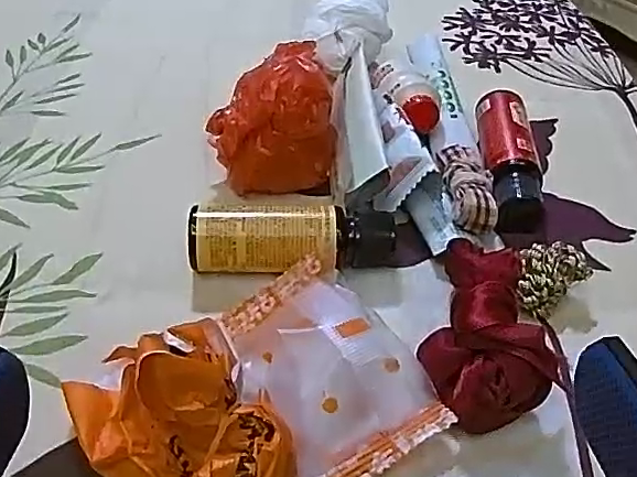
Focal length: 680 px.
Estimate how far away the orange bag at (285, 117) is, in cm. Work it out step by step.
Actual size ≈ 5.0 cm
Opposite edges: (207, 124), (331, 114)
Apparent size = sqrt((331 - 207)^2 + (124 - 114)^2) = 124 px
Distance = focal length * actual size / apparent size = 680 * 5.0 / 124 = 27.4 cm
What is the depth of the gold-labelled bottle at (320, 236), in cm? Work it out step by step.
Actual size ≈ 7.2 cm
Opposite edges: (187, 236), (393, 236)
Apparent size = 393 - 187 = 206 px
Distance = focal length * actual size / apparent size = 680 * 7.2 / 206 = 23.8 cm
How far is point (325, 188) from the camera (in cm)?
28.0
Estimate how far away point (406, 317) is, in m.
0.226
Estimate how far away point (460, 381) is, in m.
0.184
